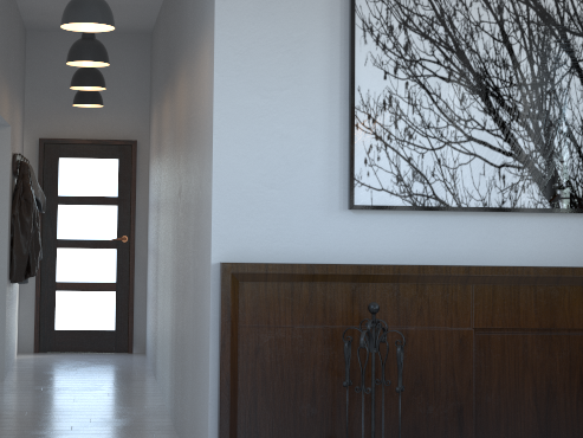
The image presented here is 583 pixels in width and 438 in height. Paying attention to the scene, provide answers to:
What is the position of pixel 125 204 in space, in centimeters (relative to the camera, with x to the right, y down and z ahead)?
(-171, -15, 1076)

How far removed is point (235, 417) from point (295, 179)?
1.21 m

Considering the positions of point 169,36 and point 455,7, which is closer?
point 455,7

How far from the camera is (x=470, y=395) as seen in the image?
17.9ft

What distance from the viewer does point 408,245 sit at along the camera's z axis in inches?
214

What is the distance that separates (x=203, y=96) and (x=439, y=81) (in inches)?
49.2

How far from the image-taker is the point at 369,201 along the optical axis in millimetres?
5352

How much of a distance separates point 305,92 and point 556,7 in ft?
4.56

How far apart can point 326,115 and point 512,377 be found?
163cm

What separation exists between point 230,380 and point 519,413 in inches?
59.5

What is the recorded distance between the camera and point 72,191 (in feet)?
35.0

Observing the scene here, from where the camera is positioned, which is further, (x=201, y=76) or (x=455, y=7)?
(x=201, y=76)

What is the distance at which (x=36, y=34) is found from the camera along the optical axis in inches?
417

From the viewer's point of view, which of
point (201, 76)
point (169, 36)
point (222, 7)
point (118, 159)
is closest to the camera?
point (222, 7)

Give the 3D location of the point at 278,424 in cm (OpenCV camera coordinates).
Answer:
(-7, 101, 527)

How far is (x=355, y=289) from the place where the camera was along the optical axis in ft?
17.5

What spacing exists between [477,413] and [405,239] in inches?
37.4

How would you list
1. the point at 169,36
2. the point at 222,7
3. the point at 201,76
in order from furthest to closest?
1. the point at 169,36
2. the point at 201,76
3. the point at 222,7

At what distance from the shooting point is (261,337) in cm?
525

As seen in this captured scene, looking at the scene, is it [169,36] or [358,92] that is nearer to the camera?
[358,92]

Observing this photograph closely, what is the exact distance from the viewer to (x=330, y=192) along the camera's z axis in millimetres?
5347

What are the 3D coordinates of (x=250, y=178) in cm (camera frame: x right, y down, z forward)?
(-21, -21, 527)

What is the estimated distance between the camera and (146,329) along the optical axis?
10.7 meters
